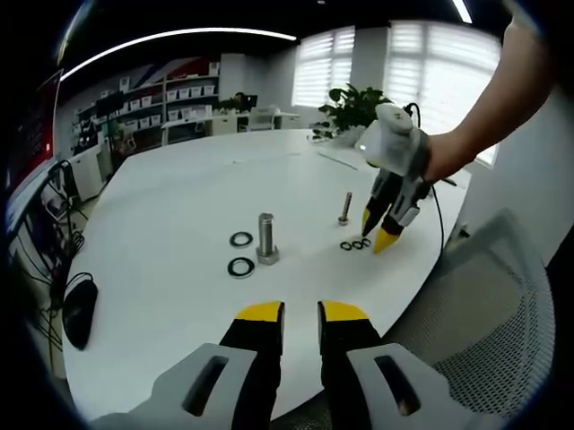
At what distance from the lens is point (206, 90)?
354.2cm

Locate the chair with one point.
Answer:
[489,313]

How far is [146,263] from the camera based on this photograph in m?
0.21

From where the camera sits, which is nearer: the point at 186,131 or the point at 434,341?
the point at 434,341

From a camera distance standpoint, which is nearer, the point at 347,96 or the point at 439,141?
the point at 439,141

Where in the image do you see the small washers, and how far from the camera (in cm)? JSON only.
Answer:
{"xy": [354, 244], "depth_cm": 29.7}

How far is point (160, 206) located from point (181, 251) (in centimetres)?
17.4

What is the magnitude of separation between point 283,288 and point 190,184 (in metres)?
0.38

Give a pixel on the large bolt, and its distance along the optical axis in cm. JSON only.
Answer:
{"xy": [265, 238], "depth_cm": 23.0}

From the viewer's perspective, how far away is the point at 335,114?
85.2cm

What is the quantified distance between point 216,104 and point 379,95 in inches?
116.55

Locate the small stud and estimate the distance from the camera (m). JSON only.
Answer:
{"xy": [344, 208], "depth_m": 0.327}

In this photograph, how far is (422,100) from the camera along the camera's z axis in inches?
63.87

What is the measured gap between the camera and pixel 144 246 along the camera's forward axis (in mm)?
237

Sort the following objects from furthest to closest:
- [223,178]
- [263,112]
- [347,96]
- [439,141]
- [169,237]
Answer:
1. [263,112]
2. [347,96]
3. [223,178]
4. [169,237]
5. [439,141]

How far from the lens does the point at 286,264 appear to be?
25.2 centimetres

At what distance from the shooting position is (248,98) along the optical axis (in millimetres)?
3066

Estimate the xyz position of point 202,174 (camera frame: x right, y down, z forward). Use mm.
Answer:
(-276, -127, 487)

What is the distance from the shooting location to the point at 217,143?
805 mm

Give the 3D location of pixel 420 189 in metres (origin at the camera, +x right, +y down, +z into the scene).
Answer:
(0.153, -0.036, 0.201)

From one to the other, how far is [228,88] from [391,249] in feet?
16.80
